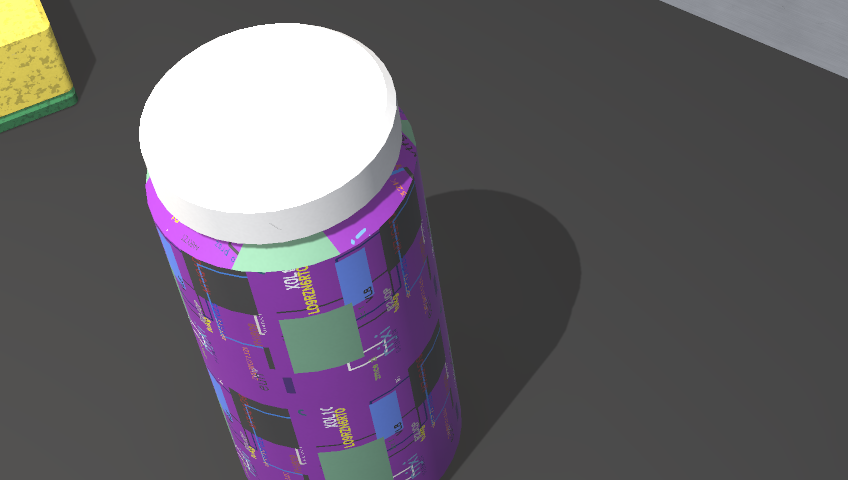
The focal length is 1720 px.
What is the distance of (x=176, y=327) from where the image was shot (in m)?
0.550

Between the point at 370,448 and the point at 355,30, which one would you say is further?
the point at 355,30

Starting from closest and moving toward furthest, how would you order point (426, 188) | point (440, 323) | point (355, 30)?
1. point (440, 323)
2. point (426, 188)
3. point (355, 30)

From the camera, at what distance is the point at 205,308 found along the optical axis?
42.4cm

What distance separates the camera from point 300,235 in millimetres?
396

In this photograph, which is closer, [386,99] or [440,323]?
[386,99]

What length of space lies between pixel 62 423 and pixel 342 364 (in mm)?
137

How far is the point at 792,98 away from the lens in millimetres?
583

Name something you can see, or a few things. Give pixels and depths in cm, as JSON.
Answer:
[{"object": "jar", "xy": [304, 254], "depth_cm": 40.0}]

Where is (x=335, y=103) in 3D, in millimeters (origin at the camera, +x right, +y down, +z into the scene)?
(-21, -32, 405)

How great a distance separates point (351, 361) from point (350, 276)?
0.032 meters

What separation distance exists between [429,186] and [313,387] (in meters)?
0.153

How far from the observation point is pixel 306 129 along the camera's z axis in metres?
0.400

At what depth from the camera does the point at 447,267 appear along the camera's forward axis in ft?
1.814

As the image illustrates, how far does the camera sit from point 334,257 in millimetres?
401

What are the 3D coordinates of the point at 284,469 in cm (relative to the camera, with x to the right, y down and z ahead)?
(-3.8, 6.3, 47.1)

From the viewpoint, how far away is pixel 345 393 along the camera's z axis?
0.441 meters

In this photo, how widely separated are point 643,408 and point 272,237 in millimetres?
161
